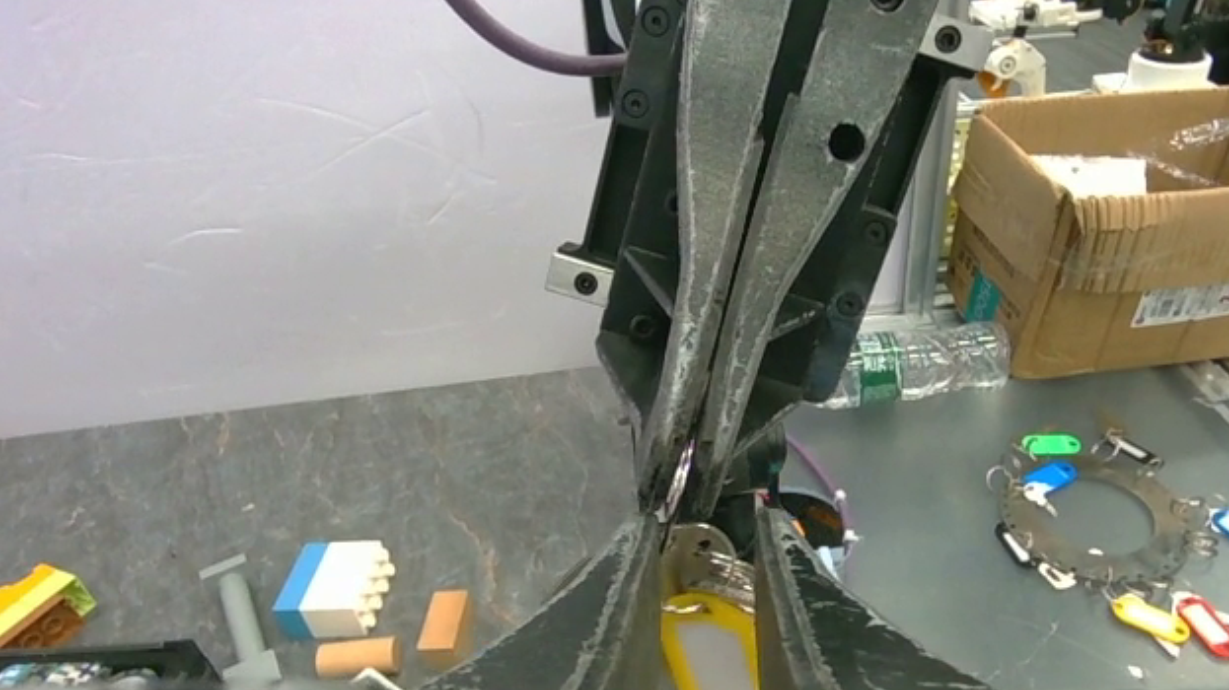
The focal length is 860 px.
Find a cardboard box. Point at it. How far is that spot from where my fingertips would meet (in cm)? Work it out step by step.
Where the fingertips would meet: pixel (704, 529), depth ≈ 14.9 cm
Cardboard box: pixel (1164, 276), depth ≈ 69.7 cm
Ahead = object depth - fingertip depth = 69.7 - 14.9 = 54.8 cm
Right of the fingertips ≈ 37.1 cm
Down from the fingertips ≈ -13.9 cm
Straight-line distance = √(ahead² + right² + down²) = √(54.8² + 37.1² + (-13.9)²) = 67.6 cm
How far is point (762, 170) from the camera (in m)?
0.167
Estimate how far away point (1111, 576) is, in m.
0.600
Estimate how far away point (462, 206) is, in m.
0.773
